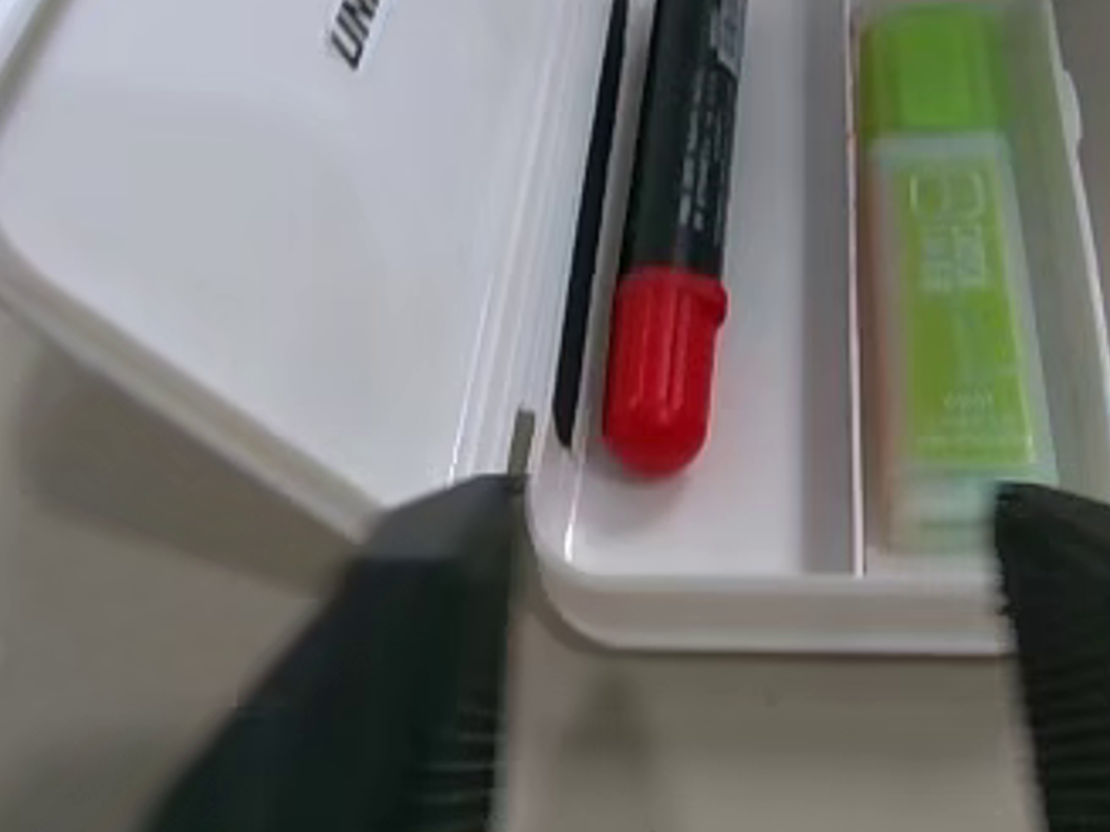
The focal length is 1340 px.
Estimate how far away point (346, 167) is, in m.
0.182
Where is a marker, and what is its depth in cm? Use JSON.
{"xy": [678, 201], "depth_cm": 21.5}
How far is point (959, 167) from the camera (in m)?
0.218
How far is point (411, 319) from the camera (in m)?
0.184
